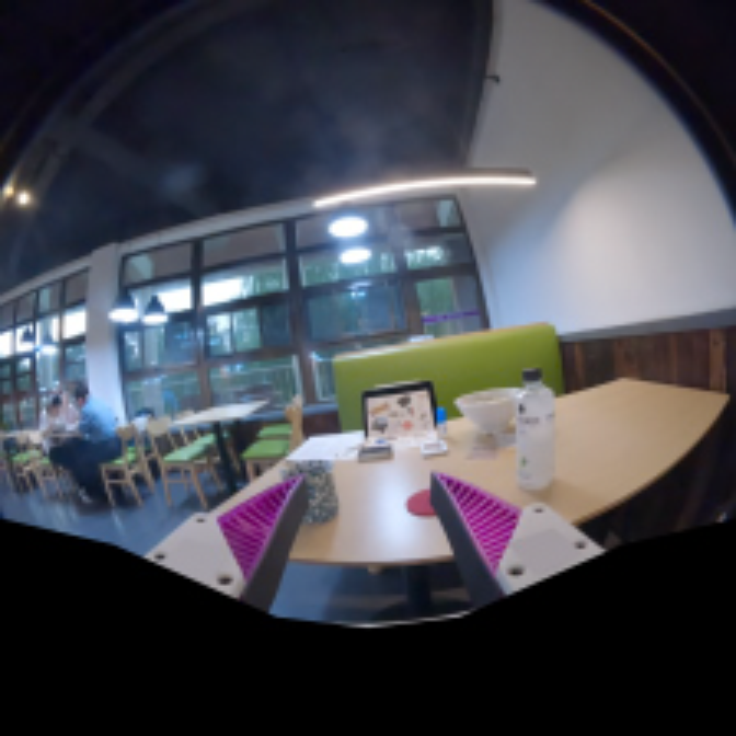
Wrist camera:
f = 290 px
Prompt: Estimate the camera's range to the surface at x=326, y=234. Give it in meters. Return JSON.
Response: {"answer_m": 3.36}

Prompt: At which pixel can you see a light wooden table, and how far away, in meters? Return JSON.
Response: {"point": [609, 435], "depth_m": 0.44}

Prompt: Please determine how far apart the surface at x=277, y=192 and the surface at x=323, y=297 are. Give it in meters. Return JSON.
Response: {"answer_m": 1.47}

